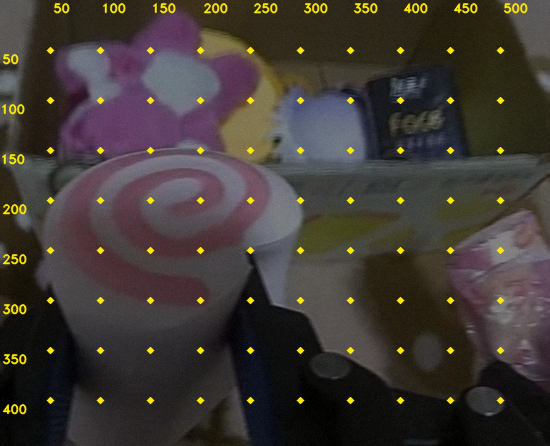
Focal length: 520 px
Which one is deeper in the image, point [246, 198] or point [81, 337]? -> Point [246, 198], I'd say.
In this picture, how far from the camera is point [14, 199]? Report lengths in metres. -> Around 0.254 metres.
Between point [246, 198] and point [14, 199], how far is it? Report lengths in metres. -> I get 0.185 metres.
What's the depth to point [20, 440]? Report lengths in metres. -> It's roughly 0.065 metres from the lens.
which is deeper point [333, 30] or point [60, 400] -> My answer is point [333, 30].
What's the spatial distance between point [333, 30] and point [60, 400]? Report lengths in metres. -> They're about 0.290 metres apart.
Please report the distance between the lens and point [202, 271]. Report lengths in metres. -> I'd say 0.103 metres.
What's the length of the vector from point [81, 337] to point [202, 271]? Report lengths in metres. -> About 0.027 metres, straight-line.
